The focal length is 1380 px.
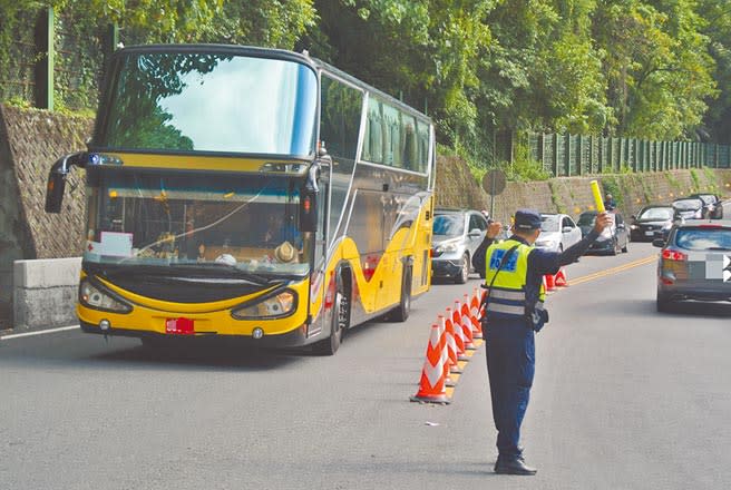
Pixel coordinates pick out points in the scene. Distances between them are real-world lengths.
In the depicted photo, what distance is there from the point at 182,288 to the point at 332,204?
2.25 m

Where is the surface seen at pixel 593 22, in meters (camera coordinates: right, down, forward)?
(10.58, -10.32, 63.88)

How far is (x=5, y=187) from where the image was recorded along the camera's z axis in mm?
22344

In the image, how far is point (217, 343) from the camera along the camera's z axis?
45.9ft

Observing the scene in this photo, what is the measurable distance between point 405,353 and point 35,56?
11.5 metres

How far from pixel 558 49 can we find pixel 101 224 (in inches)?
1512

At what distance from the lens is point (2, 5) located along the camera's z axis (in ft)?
68.2

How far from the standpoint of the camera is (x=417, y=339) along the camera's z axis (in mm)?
18016

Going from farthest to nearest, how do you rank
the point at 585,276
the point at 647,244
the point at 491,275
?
the point at 647,244 → the point at 585,276 → the point at 491,275

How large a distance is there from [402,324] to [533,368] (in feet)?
36.8

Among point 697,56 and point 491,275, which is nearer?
point 491,275

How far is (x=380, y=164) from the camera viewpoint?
18266 millimetres

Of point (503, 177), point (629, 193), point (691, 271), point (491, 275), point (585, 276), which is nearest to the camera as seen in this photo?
point (491, 275)

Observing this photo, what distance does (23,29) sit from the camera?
80.0ft

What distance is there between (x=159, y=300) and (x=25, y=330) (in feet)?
14.0

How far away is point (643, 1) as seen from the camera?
245ft

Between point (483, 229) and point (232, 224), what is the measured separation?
18360 mm

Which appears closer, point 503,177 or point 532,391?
point 532,391

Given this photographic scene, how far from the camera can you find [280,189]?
13.9 m

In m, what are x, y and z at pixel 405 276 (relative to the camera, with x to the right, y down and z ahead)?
(0.60, 0.48, 20.75)

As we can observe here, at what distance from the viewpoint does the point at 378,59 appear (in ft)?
129

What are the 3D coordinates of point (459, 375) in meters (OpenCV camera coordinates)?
(0.97, 1.35, 14.16)
